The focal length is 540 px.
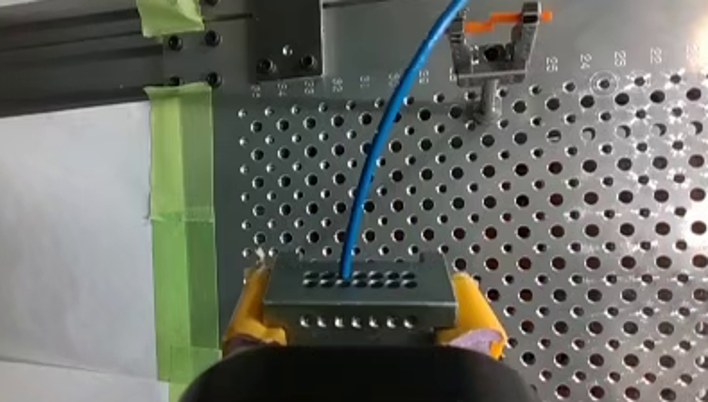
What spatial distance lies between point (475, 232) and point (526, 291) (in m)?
0.05

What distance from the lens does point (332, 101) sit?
376 mm

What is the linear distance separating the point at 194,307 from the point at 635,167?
0.31 m

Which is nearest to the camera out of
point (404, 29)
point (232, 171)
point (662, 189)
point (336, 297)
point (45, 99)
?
point (336, 297)

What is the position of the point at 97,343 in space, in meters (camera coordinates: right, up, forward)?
(-0.198, -0.110, 0.415)

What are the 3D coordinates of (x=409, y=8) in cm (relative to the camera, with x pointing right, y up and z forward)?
(3.7, 12.9, 36.6)

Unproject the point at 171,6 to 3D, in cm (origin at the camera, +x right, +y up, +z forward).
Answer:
(-13.4, 14.3, 40.0)

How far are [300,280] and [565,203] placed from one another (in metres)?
0.27

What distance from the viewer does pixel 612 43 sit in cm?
33.8

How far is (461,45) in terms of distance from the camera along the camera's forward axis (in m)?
0.21

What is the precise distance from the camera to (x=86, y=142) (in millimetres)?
419

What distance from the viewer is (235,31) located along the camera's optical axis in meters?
0.39

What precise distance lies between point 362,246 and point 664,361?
0.20 metres

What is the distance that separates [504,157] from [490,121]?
26 millimetres

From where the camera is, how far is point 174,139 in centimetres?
40.2

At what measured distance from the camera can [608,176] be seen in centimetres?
33.7

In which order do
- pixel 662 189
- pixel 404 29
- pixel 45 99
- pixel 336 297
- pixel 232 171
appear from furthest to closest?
pixel 45 99 → pixel 232 171 → pixel 404 29 → pixel 662 189 → pixel 336 297

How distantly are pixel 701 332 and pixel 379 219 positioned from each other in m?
0.21

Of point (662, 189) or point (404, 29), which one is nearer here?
point (662, 189)

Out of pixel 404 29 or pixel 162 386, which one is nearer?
pixel 404 29

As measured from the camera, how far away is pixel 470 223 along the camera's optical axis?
35.4 cm

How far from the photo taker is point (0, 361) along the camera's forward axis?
17.04 inches

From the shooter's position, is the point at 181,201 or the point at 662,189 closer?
the point at 662,189
